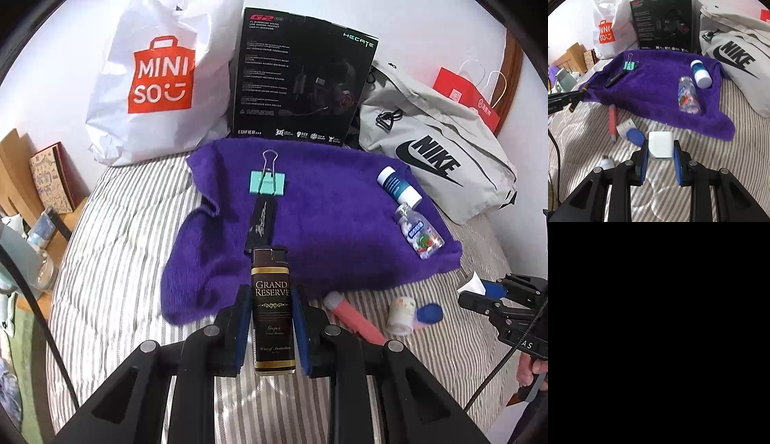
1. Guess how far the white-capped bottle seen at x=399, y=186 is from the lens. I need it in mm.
~271 millimetres
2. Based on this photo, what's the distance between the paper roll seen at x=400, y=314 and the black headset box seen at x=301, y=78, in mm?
~338 millimetres
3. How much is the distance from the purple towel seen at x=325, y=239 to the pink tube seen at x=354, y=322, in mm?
~97 millimetres
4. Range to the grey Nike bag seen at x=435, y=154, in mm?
~260 millimetres
